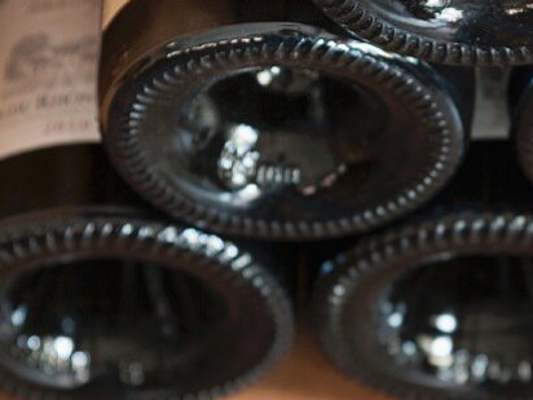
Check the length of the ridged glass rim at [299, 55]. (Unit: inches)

3.0 inches

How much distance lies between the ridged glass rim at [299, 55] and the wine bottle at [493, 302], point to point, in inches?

4.5 inches

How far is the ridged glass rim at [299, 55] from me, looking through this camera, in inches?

20.5 inches

